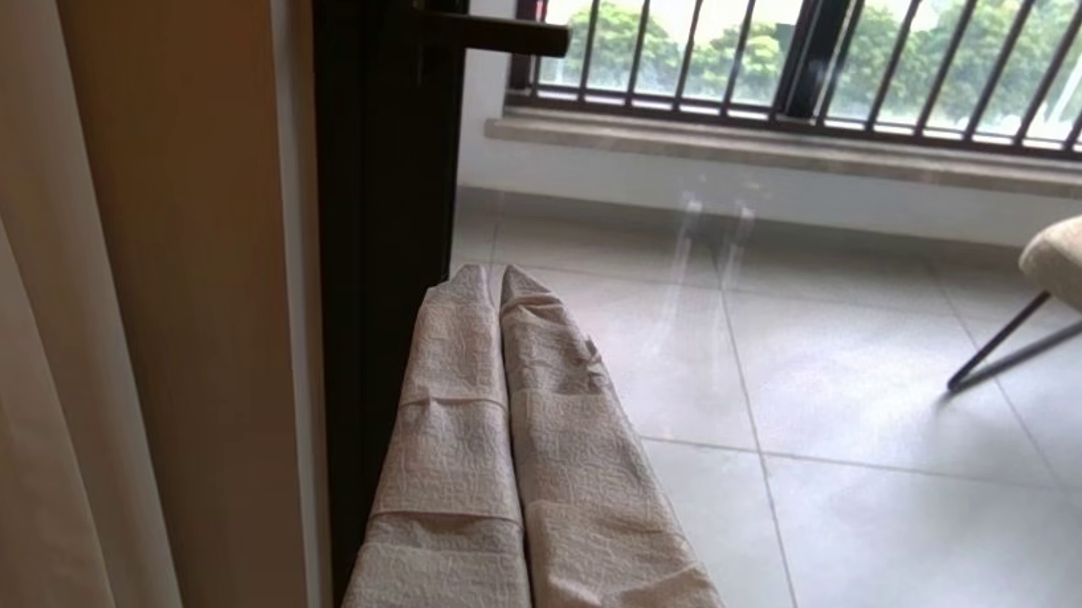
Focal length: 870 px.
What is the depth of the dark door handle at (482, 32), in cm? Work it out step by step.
Physical size ≈ 8.9 cm
Endpoints: (421, 26), (567, 42)
Apparent size = √((567 − 421)² + (42 − 26)²) = 147 px
Distance from the camera = focal length × physical size ÷ apparent size = 870 × 8.9 ÷ 147 = 52.7 cm
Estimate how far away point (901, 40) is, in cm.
191.8
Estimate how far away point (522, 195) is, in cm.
210.6
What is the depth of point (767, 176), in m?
2.010
